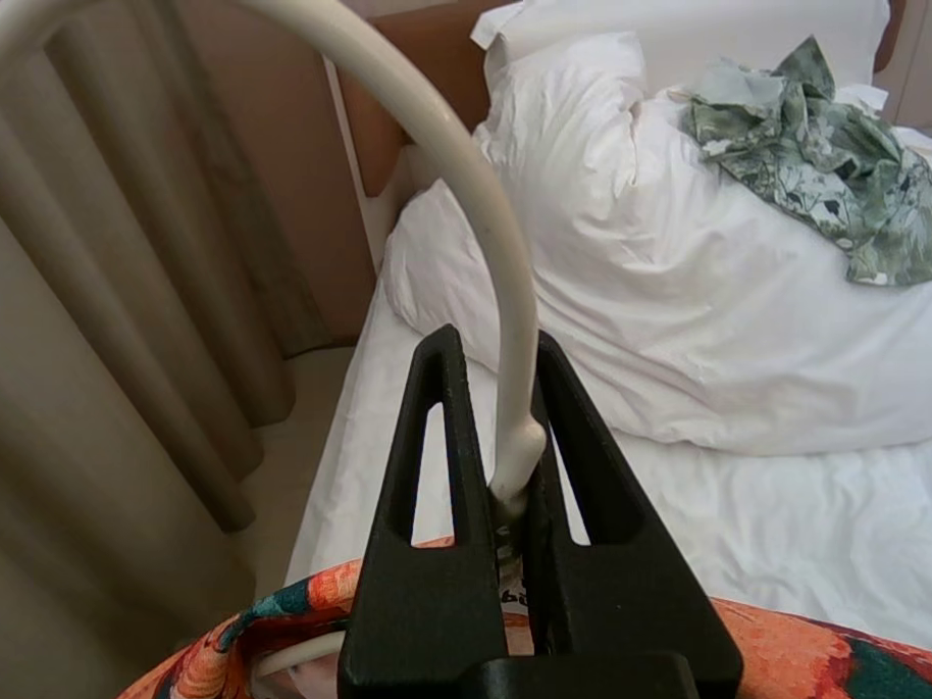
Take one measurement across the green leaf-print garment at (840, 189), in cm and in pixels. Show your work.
True size: about 42.0 cm
Opposite edges: (724, 60), (923, 281)
Size in pixels = sqrt((923 - 724)^2 + (281 - 60)^2) = 297 px
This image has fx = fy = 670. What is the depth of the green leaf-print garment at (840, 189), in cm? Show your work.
Depth = focal length * true size / size in pixels = 670 * 42.0 / 297 = 94.7 cm
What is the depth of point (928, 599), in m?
0.753
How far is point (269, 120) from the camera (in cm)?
182.3
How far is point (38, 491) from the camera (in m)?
1.380
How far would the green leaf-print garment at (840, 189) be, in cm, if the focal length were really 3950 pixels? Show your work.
Depth = focal length * true size / size in pixels = 3950 * 42.0 / 297 = 558.6 cm
